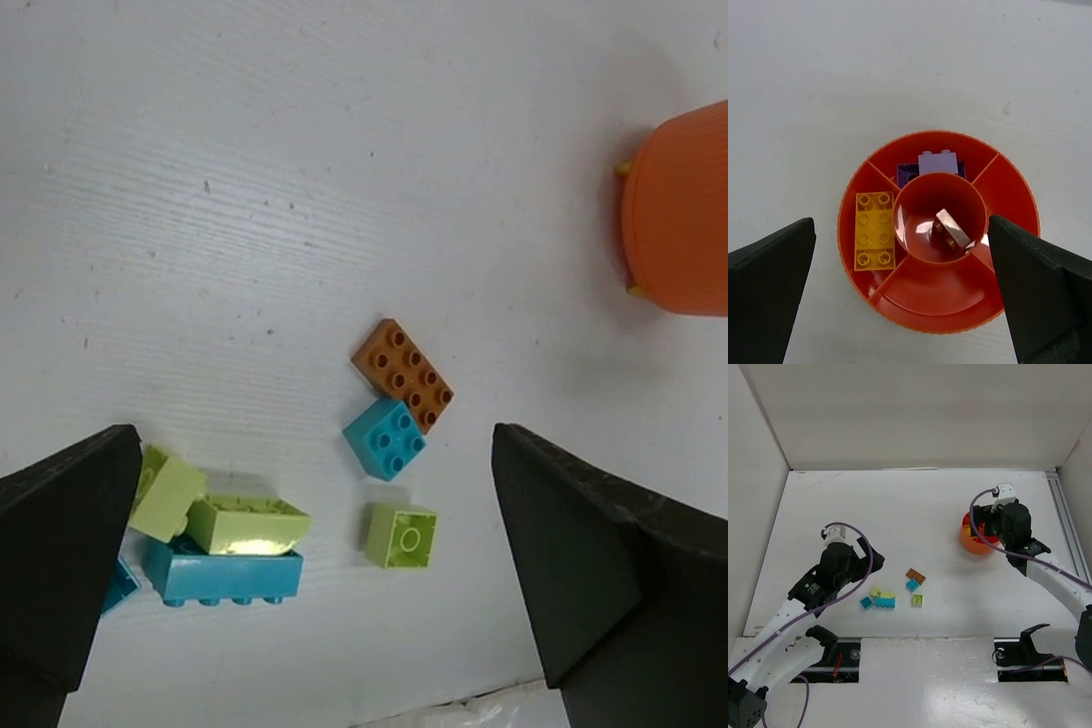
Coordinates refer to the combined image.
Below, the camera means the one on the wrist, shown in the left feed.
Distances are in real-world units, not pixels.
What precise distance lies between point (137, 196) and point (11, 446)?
0.377ft

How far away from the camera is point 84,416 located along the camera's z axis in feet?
0.80

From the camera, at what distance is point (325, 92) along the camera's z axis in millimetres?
297

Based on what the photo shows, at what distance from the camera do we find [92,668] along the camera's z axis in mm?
250

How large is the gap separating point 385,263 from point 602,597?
0.25 m

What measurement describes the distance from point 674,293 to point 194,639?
1.216 feet

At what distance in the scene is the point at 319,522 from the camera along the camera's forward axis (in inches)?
12.30

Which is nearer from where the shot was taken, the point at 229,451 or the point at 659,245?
the point at 229,451

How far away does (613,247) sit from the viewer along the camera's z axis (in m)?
0.44

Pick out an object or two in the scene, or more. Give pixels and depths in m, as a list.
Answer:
- lime square (402, 534): 0.318 m
- long teal brick (222, 573): 0.250 m
- brown brick (404, 373): 0.325 m
- teal square (385, 437): 0.310 m

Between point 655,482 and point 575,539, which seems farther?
point 655,482

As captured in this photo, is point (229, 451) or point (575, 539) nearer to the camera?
point (575, 539)

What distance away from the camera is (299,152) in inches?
11.46

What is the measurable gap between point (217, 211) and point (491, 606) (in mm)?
301

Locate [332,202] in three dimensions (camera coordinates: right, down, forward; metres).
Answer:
(-0.016, -0.082, 0.304)

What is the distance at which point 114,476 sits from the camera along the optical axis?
0.13m

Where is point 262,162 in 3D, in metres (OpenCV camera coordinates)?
(-0.049, -0.095, 0.280)

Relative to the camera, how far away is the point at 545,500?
0.12 m
